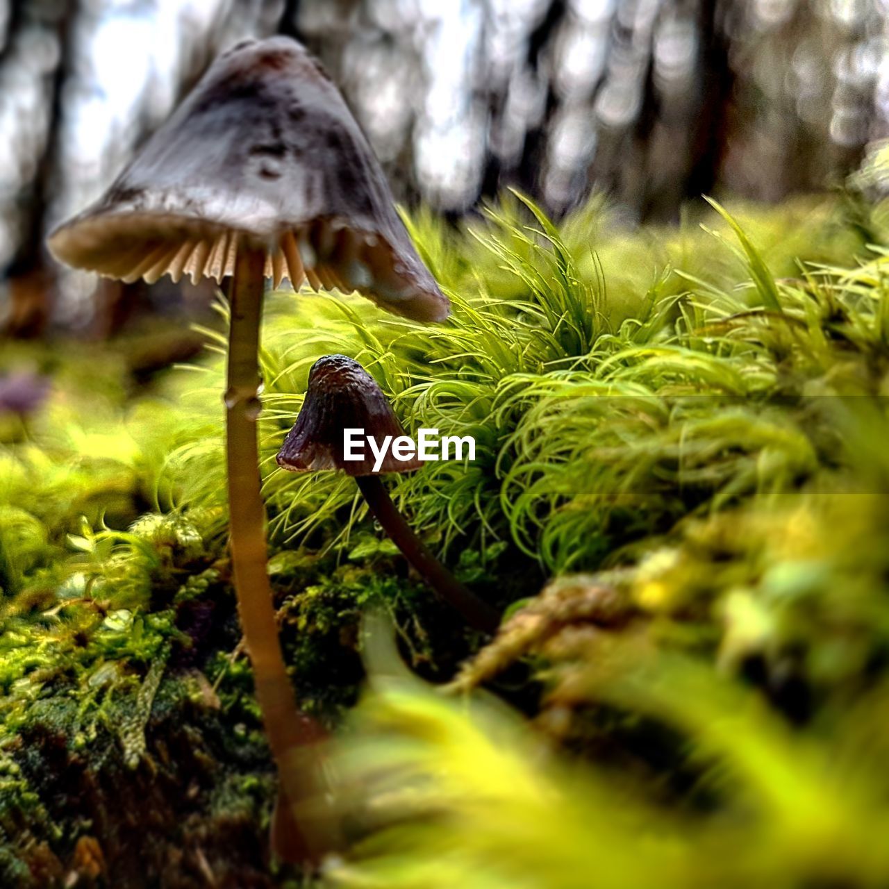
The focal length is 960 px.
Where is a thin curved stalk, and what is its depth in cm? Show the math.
Pixel: (256, 577)
Endpoints: (238, 253), (301, 857)
Span in pixels = √((301 - 238)² + (857 - 253)²) = 607 px
Actual span ≈ 3.8 cm
Depth = focal length × actual span / span in pixels = 960 × 3.8 / 607 = 6.0 cm
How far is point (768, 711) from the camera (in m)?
0.046
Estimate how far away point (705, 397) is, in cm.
6.2
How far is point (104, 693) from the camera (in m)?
0.071
